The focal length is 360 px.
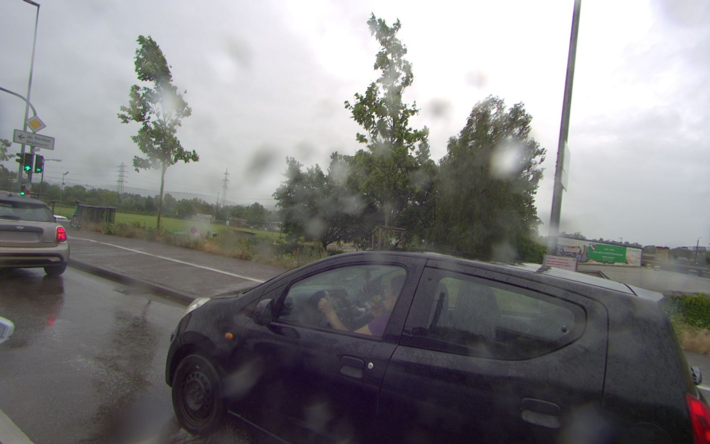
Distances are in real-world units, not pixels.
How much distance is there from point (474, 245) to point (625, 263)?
28.3 m

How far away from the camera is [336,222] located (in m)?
46.6

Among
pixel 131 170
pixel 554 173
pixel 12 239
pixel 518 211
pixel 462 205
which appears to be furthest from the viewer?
pixel 518 211

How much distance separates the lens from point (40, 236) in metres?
6.36

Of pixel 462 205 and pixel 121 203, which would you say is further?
pixel 462 205

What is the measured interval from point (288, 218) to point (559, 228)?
3810 centimetres

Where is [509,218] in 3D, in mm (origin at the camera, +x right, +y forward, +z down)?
(13836, 33077, -1134)

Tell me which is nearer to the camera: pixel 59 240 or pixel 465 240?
pixel 59 240

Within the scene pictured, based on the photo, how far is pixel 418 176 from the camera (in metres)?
9.57

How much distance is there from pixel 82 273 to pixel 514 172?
3291 cm

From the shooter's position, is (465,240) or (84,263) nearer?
(84,263)

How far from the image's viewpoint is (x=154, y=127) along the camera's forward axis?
16.7 meters

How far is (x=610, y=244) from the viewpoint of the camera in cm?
4719

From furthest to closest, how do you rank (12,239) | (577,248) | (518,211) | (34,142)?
(577,248), (518,211), (34,142), (12,239)

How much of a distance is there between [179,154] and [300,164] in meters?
27.3

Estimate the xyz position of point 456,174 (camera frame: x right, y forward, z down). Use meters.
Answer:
(9.00, 32.80, -4.96)

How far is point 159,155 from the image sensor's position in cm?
1713

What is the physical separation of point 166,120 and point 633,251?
5300 cm

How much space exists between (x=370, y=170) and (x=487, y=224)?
2501 centimetres

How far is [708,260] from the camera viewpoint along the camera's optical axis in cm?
7327

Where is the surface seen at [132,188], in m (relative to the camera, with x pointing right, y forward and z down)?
(-12.43, 20.20, -2.31)

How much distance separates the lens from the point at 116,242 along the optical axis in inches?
500

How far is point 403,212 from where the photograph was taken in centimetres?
4578
